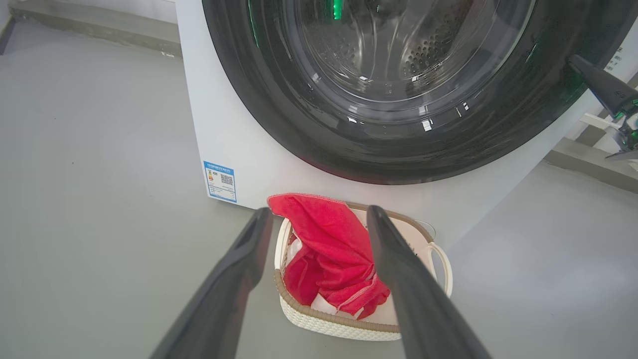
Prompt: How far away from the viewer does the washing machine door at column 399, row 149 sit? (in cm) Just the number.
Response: 38

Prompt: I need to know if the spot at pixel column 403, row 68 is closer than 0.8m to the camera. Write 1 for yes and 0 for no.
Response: 1

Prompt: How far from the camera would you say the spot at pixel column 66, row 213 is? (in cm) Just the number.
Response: 52

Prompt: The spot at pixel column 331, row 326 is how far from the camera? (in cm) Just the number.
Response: 35

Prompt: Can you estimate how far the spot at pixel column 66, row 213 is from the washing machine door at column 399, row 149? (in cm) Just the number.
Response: 72

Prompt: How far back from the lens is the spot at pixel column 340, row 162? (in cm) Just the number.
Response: 41

